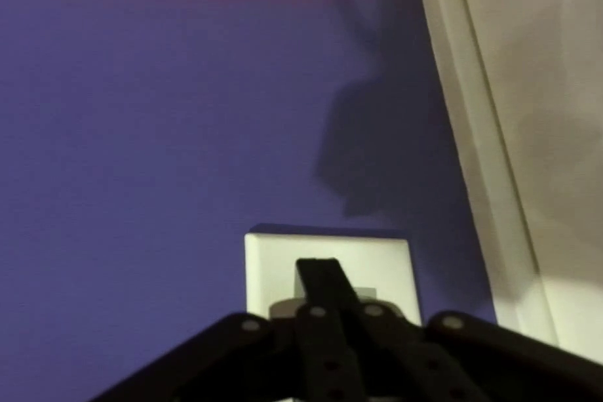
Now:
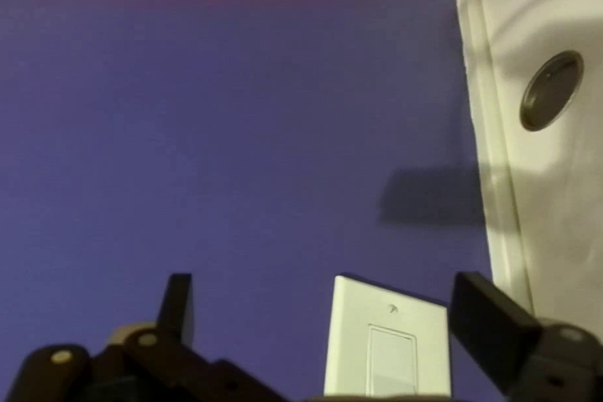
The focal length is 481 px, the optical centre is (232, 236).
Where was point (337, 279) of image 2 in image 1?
[249, 236]
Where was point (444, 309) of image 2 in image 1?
[404, 242]
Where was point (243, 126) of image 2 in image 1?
[69, 28]
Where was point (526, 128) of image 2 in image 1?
out of view
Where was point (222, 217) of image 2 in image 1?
[59, 185]
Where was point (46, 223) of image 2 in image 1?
out of view
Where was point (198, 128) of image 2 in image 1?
out of view
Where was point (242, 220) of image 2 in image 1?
[91, 182]
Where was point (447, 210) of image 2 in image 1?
[390, 93]
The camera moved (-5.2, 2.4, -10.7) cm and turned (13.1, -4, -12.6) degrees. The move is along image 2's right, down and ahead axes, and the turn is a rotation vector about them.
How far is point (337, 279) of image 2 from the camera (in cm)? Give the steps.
In image 1: (249, 236)
Lens distortion: small
Corrected for the turn = (249, 236) rotated by (-13.1, 4, 12.6) degrees = (271, 355)
Parallax in y = 355 - 279 = 76 px
Pixels from centre = 355 - 236 = 119 px
Depth = (focal length * move down - pixels from centre * move ahead) / parallax = (481 * 2.4 - 119 * (-10.7)) / 76 = (1154.4 - (-1273.3)) / 76 = 2427.7 / 76 = 31.9 cm
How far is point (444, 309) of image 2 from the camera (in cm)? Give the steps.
In image 1: (404, 242)
Lens distortion: small
Corrected for the turn = (404, 242) rotated by (-13.1, 4, 12.6) degrees = (432, 400)
Parallax in y = 400 - 309 = 91 px
Pixels from centre = 400 - 236 = 164 px
Depth = (focal length * move down - pixels from centre * move ahead) / parallax = (481 * 2.4 - 164 * (-10.7)) / 91 = (1154.4 - (-1754.8)) / 91 = 2909.2 / 91 = 32.0 cm
